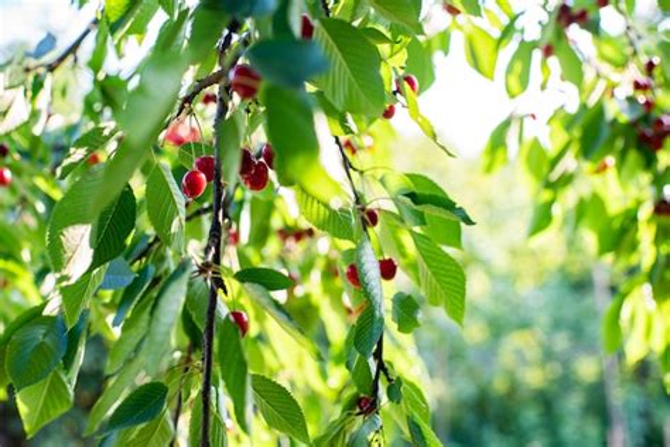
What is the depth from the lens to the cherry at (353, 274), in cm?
141.6
